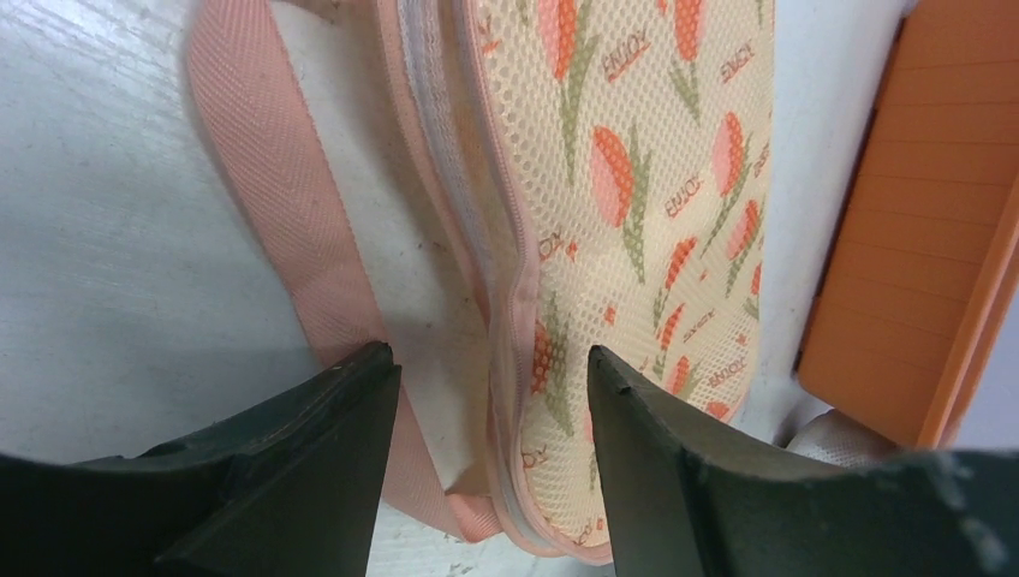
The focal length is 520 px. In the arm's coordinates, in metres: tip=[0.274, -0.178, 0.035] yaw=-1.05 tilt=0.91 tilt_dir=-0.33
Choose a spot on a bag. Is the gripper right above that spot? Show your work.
Bag: at (582, 107)
Spot straight below the gripper: (488, 354)
Error right in the picture ~ 0.027 m
Error up in the picture ~ 0.067 m
Picture right, in the arm's axes = (cos(yaw), sin(yaw)) = (cos(-1.05), sin(-1.05)) = (0.498, -0.867)
Picture up, in the arm's axes = (-sin(yaw), cos(yaw)) = (0.867, 0.498)
Move = error right * picture right + error up * picture up = 0.027 * (0.498, -0.867) + 0.067 * (0.867, 0.498) = (0.072, 0.010) m
New position = tip + move = (0.274, -0.178) + (0.072, 0.010) = (0.346, -0.168) m
Distance to move = sqrt(0.072**2 + 0.010**2) = 0.073 m
Lined up (within 0.02 m)? 0.073 >= 0.02, so no
